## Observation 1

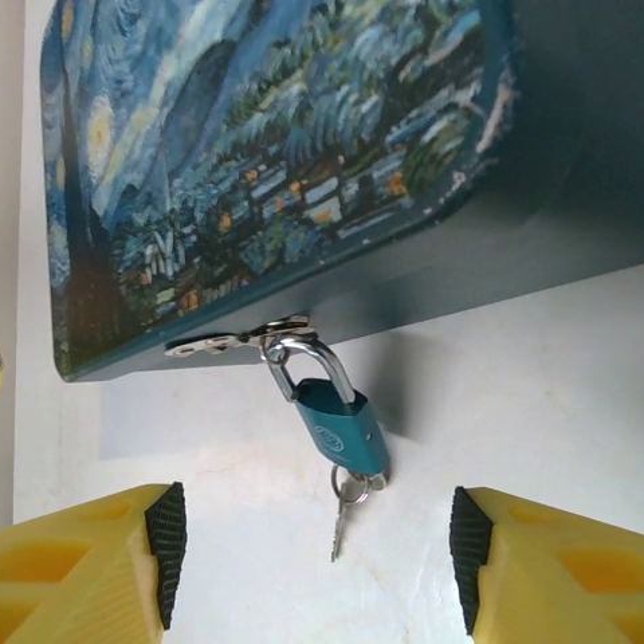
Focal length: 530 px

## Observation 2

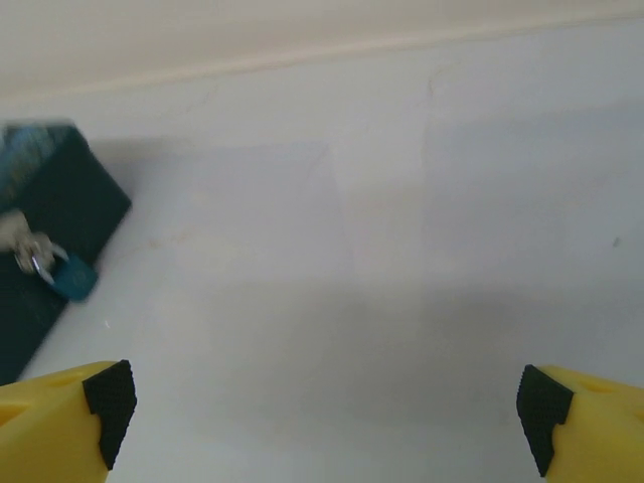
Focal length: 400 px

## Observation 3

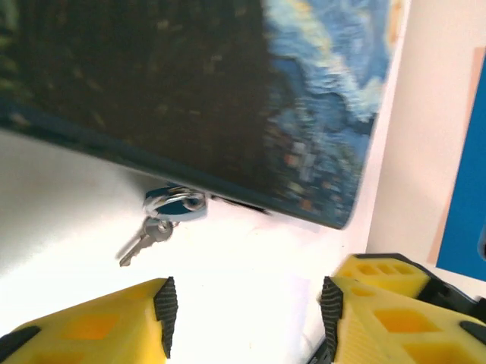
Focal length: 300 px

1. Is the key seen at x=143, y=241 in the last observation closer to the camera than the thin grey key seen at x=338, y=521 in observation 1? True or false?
True
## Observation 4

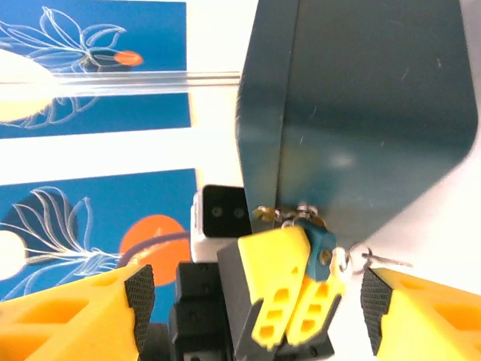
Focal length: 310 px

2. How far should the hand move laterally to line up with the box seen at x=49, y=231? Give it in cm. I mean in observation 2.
left by 17.2
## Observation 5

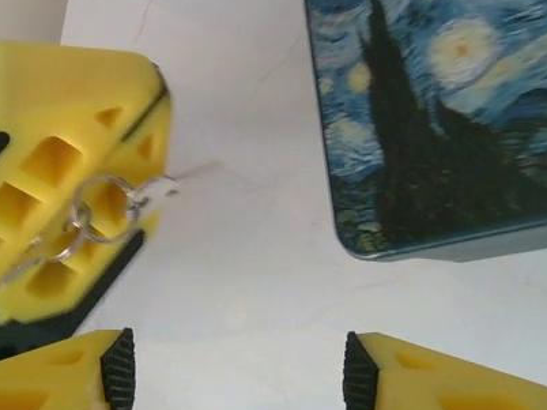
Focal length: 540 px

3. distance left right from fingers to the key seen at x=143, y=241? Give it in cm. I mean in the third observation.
left by 4.9
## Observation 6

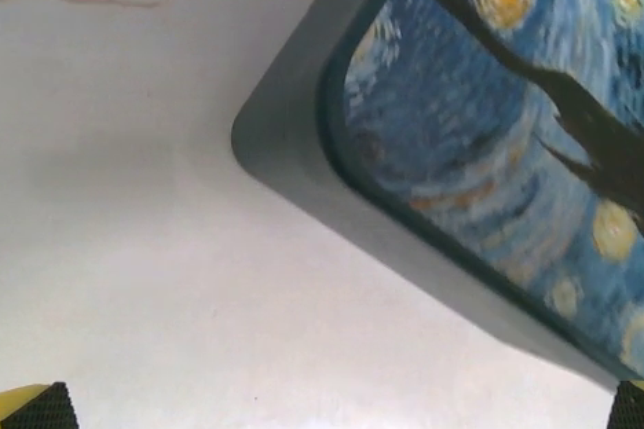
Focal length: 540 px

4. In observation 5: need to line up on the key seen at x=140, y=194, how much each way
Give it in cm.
left by 2.4 / up by 0.9
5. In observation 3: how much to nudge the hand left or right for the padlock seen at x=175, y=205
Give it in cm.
left by 3.4
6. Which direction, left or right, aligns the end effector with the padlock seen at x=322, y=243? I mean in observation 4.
right
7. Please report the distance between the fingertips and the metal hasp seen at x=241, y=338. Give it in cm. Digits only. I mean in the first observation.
4.4
